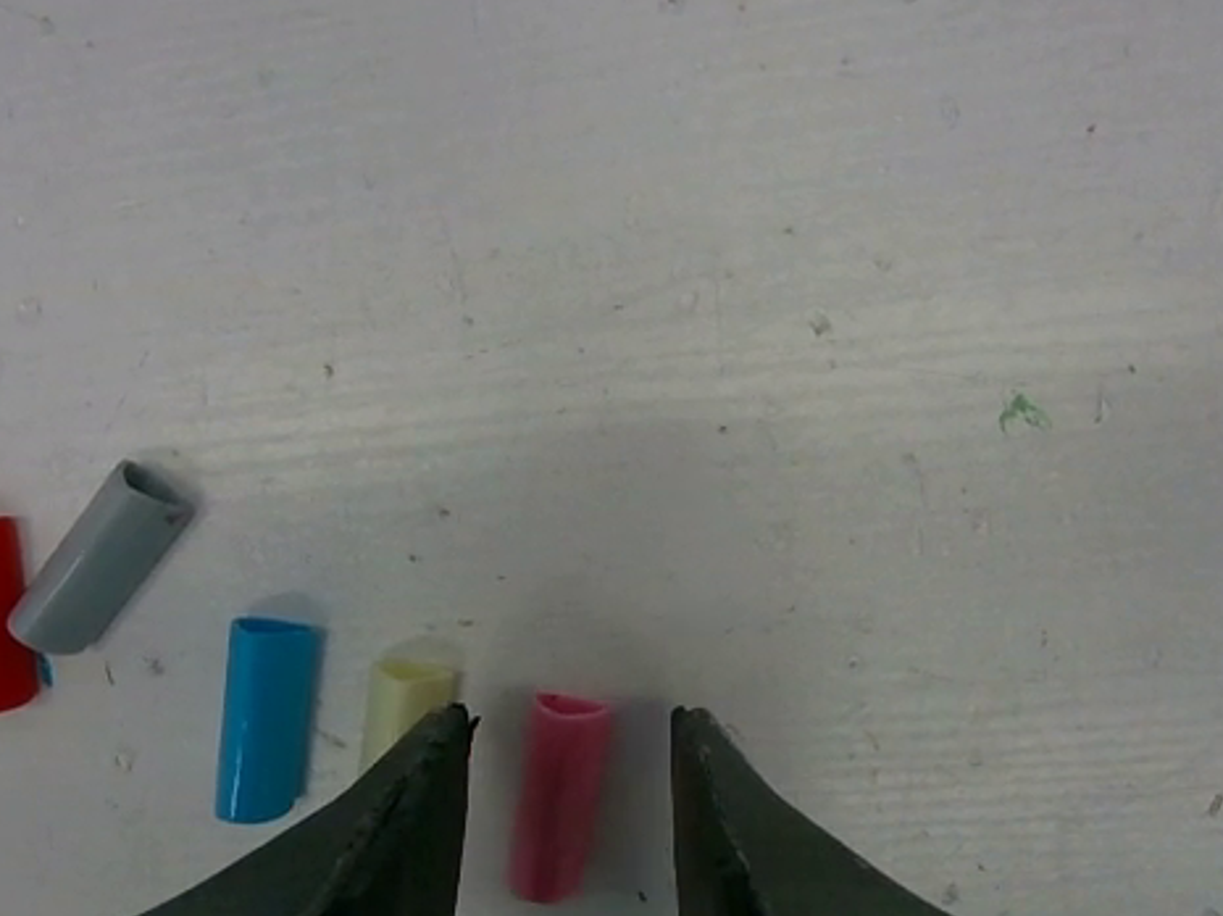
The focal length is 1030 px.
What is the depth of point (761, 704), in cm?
16.1
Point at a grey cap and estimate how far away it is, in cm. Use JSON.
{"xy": [138, 514], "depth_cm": 15.2}
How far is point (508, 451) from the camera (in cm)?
15.8
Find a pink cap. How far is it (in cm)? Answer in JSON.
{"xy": [564, 725], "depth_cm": 15.4}
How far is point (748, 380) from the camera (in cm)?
15.6
